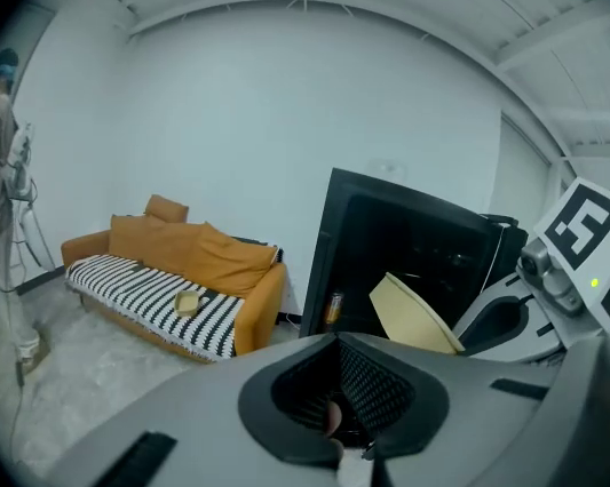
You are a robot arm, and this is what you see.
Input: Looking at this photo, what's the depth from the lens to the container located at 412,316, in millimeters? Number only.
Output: 153
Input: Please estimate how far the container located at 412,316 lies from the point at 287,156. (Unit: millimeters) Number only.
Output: 1231
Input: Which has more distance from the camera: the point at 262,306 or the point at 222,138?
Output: point at 222,138
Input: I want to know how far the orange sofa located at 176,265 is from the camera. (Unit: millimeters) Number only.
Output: 1087
